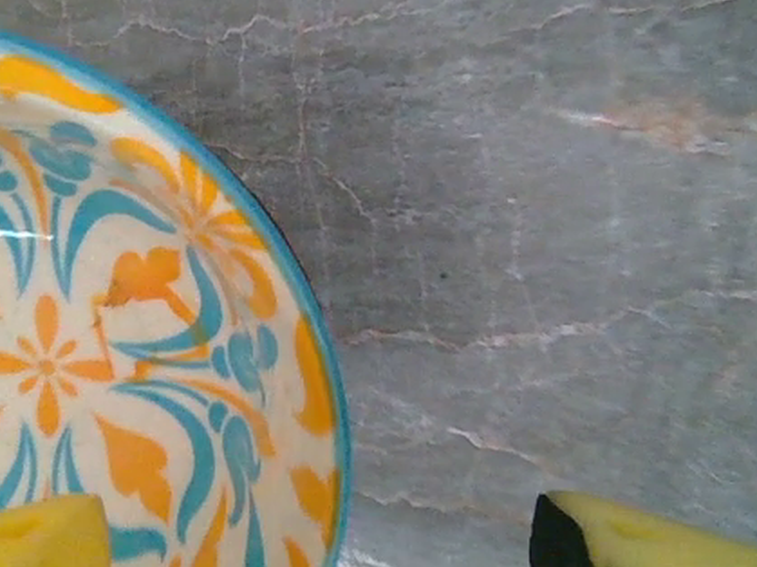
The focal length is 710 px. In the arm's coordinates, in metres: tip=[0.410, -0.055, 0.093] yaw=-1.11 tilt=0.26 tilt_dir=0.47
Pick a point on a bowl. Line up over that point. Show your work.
Bowl: pixel (4, 342)
Where the gripper would land: (311, 510)
Gap right in the picture ≈ -0.062 m
Gap up in the picture ≈ 0.012 m
Picture right, in the arm's axes = (cos(yaw), sin(yaw)) = (cos(-1.11), sin(-1.11)) = (0.445, -0.896)
Picture up, in the arm's axes = (-sin(yaw), cos(yaw)) = (0.896, 0.445)
Move = gap right * picture right + gap up * picture up = -0.062 * (0.445, -0.896) + 0.012 * (0.896, 0.445) = (-0.017, 0.061) m
New position = tip + move = (0.410, -0.055) + (-0.017, 0.061) = (0.393, 0.006) m
Length of the move = sqrt((-0.017)^2 + 0.061^2) = 0.063 m
Lined up already (within 0.02 m)? 0.063 >= 0.02, so no
